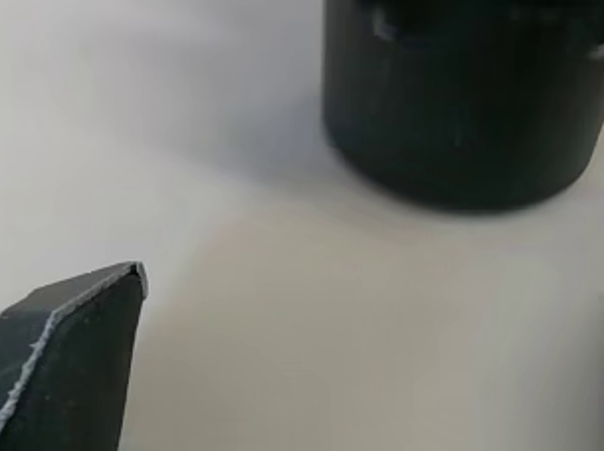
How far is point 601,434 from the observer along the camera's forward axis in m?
0.096

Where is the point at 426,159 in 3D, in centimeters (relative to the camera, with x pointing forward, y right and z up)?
(11.6, 1.9, 1.0)

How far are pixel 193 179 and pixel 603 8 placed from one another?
0.066 m

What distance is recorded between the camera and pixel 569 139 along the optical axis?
0.375ft

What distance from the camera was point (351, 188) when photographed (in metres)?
0.126

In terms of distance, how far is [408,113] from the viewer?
4.36 inches

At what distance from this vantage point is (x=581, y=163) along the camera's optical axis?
12.2 cm

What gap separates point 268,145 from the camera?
0.429ft

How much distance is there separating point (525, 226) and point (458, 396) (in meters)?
0.034

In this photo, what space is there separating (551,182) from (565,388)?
0.035m

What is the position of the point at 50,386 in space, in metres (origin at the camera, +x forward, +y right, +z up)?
(0.071, -0.022, -0.014)

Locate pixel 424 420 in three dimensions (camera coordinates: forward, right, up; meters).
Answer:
(0.098, 0.015, -0.024)

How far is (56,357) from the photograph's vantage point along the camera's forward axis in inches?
2.86

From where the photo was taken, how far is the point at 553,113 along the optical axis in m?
0.108

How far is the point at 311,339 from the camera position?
0.106m

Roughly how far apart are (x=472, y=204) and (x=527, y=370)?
0.029 meters

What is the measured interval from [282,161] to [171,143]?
0.018m
